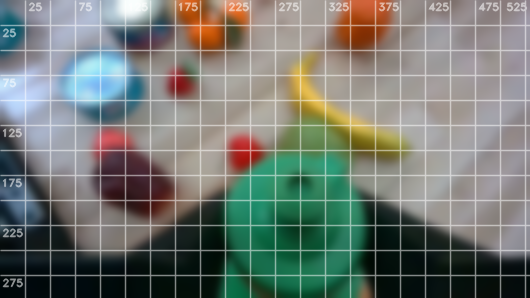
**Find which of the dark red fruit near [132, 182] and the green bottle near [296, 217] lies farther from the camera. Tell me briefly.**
The more distant is the dark red fruit.

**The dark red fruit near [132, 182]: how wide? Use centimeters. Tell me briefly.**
My estimate is 5.3 cm.

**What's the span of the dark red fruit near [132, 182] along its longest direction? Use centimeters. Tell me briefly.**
Maybe 7.9 cm.

